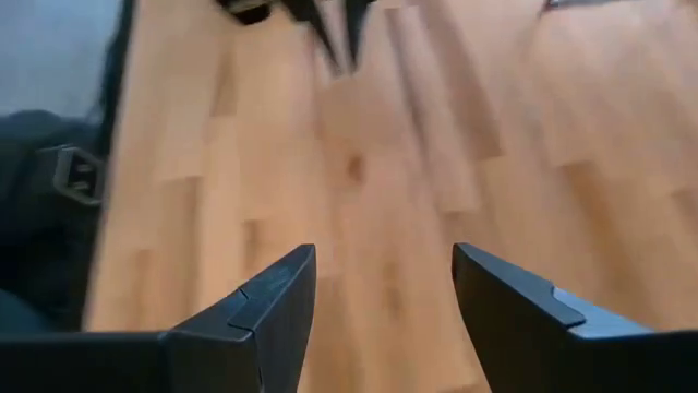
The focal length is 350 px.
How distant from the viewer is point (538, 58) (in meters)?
0.404

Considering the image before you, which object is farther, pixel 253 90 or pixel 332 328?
pixel 253 90

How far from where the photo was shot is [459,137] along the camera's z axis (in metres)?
0.365

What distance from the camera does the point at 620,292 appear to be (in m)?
0.299

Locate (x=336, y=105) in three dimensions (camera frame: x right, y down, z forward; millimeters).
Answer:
(-22, -99, 385)

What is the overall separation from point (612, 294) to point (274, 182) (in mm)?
317

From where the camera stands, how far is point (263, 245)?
324mm

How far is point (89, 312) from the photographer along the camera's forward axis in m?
0.303

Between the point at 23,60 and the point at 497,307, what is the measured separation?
0.587m

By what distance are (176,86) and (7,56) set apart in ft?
0.745

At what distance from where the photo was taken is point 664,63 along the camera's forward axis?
1.295 feet

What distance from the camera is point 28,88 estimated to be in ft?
1.335

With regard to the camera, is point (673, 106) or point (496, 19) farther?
point (496, 19)

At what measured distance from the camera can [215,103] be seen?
391mm

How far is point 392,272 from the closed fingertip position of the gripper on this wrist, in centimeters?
20.8

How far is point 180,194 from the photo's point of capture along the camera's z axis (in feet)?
1.137

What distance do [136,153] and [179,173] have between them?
0.056 meters

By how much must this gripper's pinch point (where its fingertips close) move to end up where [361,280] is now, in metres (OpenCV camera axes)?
(-0.006, 0.054, 0.200)

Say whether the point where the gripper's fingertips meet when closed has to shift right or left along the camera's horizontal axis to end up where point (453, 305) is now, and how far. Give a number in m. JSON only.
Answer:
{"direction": "right", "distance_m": 0.071}

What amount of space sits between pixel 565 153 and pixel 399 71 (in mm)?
194

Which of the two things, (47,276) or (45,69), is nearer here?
(47,276)

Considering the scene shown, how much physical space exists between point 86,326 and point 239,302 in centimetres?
32.2

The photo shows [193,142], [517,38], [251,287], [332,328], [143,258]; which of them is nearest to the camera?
[251,287]

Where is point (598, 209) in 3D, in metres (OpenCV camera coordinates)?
(0.226, 0.011, 0.329)

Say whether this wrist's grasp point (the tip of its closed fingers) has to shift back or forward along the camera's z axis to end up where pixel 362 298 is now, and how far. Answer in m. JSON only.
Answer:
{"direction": "forward", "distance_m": 0.194}

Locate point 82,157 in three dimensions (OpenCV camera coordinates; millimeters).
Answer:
(-253, -36, 324)

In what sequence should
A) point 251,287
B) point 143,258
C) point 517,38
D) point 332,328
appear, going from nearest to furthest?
point 251,287 → point 332,328 → point 143,258 → point 517,38
